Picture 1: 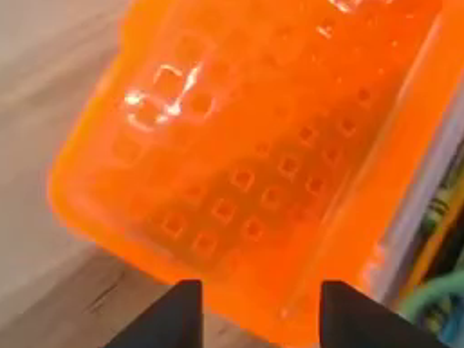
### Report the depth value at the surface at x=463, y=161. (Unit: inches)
11.9 inches.

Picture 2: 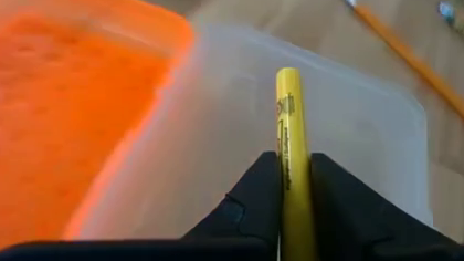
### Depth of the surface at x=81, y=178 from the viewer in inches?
7.0 inches.

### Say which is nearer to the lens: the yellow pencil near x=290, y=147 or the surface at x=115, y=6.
The yellow pencil near x=290, y=147.

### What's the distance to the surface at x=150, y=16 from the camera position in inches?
8.3 inches.

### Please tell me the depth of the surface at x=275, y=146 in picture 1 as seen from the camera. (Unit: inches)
10.8 inches.

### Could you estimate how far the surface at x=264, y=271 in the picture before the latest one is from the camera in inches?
10.6 inches.

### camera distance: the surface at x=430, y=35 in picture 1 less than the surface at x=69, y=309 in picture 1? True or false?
False.

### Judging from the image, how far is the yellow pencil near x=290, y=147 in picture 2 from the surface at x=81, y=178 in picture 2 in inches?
4.7 inches.

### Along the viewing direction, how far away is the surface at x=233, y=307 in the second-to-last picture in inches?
10.4 inches.

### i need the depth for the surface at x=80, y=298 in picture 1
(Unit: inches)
10.1 inches.

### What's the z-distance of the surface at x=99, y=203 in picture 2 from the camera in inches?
6.7 inches.

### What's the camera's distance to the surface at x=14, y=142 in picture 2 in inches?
7.2 inches.

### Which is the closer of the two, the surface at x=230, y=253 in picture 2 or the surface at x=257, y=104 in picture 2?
The surface at x=230, y=253 in picture 2.

